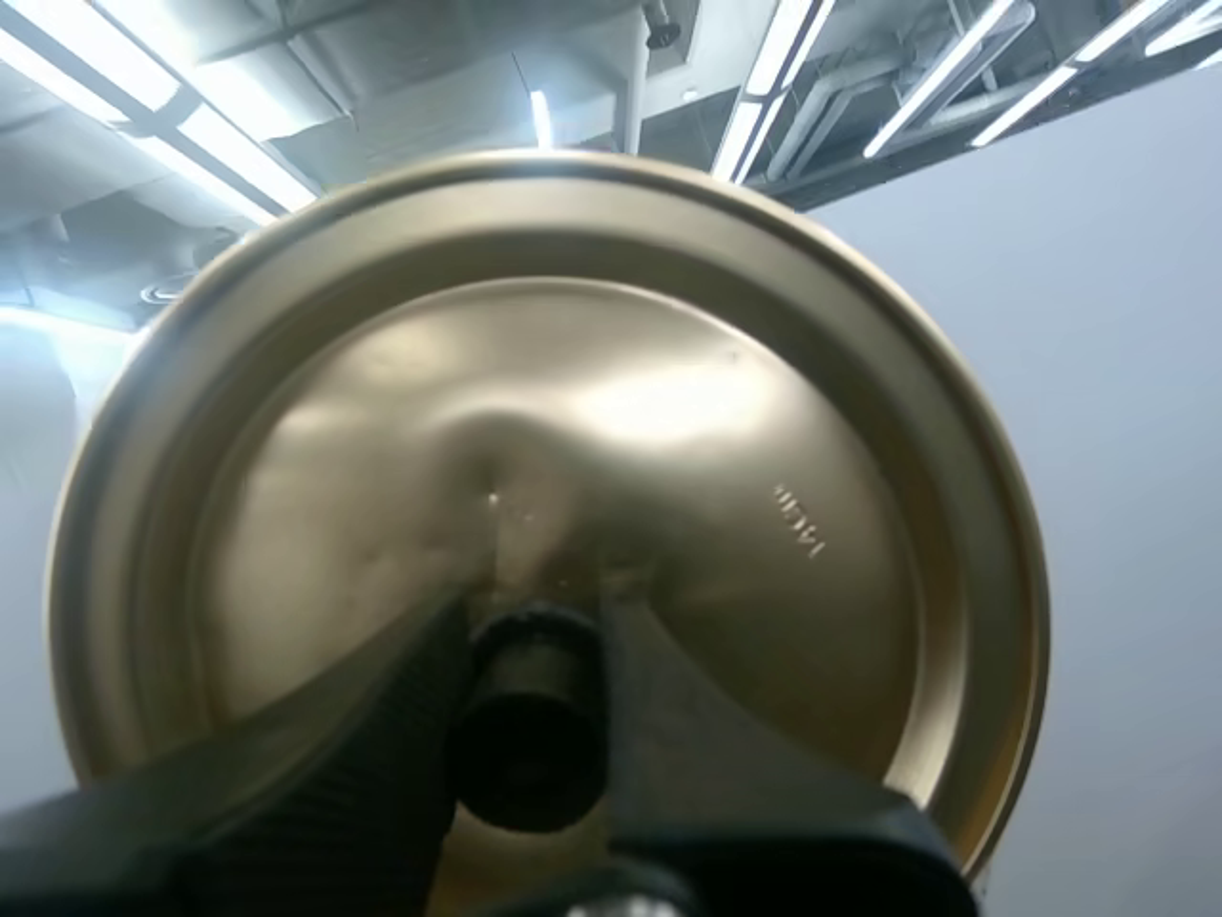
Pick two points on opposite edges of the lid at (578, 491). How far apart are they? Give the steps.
Real span ≈ 16.9 cm
Endpoints: (88, 440), (1038, 539)
Span in pixels = √((1038 - 88)² + (539 - 440)²) = 955 px
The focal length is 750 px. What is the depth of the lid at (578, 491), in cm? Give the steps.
Depth = focal length × real span / span in pixels = 750 × 16.9 / 955 = 13.3 cm
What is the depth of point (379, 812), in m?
0.086
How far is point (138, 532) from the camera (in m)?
0.134
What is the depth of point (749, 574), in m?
0.139
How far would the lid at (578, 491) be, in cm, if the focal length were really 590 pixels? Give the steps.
Depth = focal length × real span / span in pixels = 590 × 16.9 / 955 = 10.4 cm
